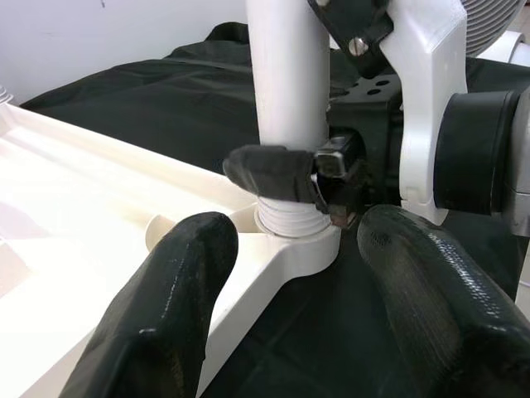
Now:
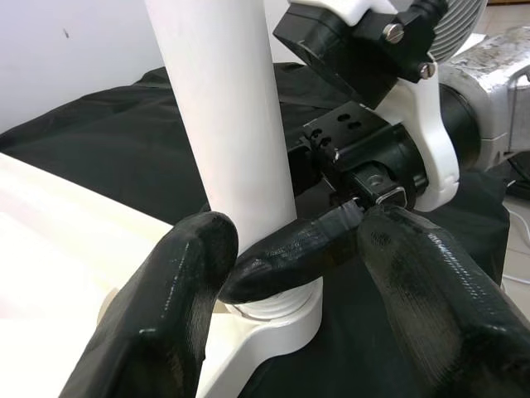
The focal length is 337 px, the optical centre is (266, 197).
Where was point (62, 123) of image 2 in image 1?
[94, 90]
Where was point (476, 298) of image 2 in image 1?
on the gripper
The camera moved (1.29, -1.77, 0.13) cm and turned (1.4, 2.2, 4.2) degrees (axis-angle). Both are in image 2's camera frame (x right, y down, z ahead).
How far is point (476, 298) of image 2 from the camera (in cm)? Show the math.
Match in image 1: it moves with the camera, so can't triangulate
Depth ≈ 5.8 cm
